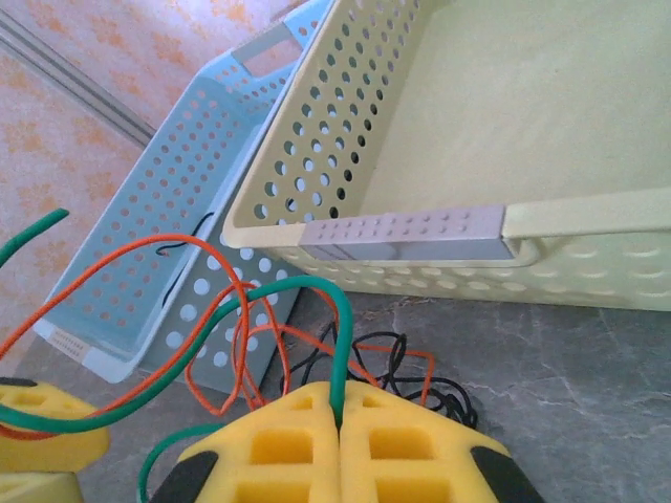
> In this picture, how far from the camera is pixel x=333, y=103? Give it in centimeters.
26.4 centimeters.
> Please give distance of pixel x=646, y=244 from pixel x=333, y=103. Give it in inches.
7.9 inches.
